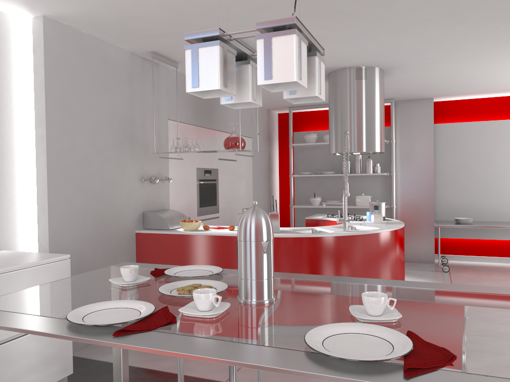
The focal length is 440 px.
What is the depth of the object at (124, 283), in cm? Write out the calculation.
Endpoints: (111, 283), (150, 278)
Physical size ≈ 13.5 cm
Apparent size = √((150 − 111)² + (283 − 278)²) = 39 px
Depth = focal length × physical size ÷ apparent size = 440 × 13.5 ÷ 39 = 152.3 cm
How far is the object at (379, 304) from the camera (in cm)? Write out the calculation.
Endpoints: (362, 300), (396, 300)
Physical size ≈ 8.5 cm
Apparent size = 396 − 362 = 34 px
Depth = focal length × physical size ÷ apparent size = 440 × 8.5 ÷ 34 = 110.0 cm
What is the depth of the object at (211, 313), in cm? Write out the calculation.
Endpoints: (178, 309), (226, 310)
Physical size ≈ 12.4 cm
Apparent size = √((226 − 178)² + (310 − 309)²) = 48 px
Depth = focal length × physical size ÷ apparent size = 440 × 12.4 ÷ 48 = 113.7 cm
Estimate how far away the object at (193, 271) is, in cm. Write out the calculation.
Endpoints: (164, 271), (221, 271)
Physical size ≈ 21.2 cm
Apparent size = 221 − 164 = 57 px
Depth = focal length × physical size ÷ apparent size = 440 × 21.2 ÷ 57 = 163.6 cm
